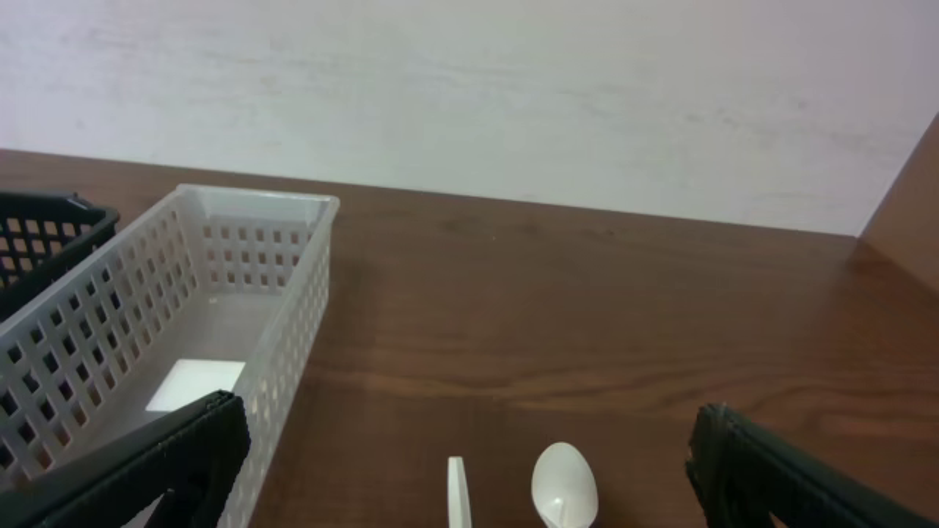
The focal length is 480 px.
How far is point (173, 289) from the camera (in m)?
0.352
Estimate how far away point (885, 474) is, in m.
0.301
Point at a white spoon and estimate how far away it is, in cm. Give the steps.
Position in the image: (562, 478)
Edge pixels: (531, 485), (594, 485)
Span in the image = 594 − 531 = 63 px
True span ≈ 3.7 cm
Distance from the camera = focal length × true span ÷ span in the image = 480 × 3.7 ÷ 63 = 28.2 cm
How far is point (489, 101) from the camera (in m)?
0.557
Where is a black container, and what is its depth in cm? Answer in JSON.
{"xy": [56, 228], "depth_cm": 32.0}
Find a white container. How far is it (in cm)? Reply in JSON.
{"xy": [200, 288], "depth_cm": 38.7}
